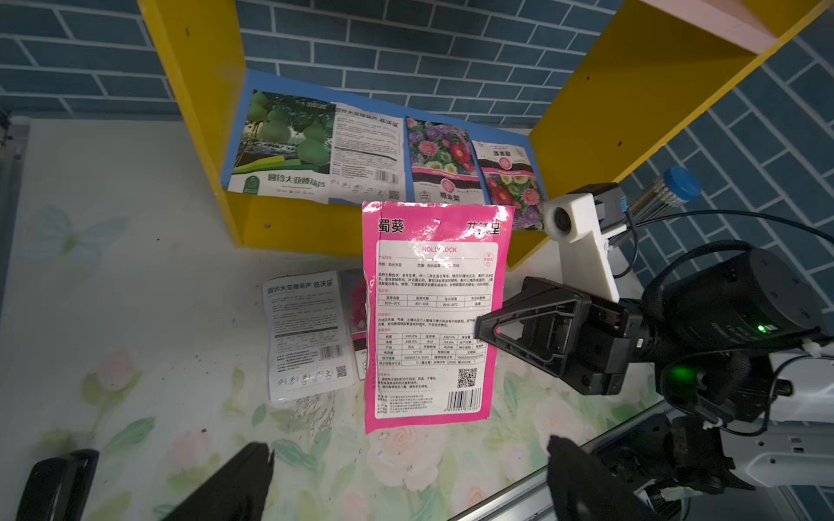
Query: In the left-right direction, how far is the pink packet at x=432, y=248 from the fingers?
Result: The lateral offset of the pink packet at x=432, y=248 from the gripper fingertips is 18 mm to the right.
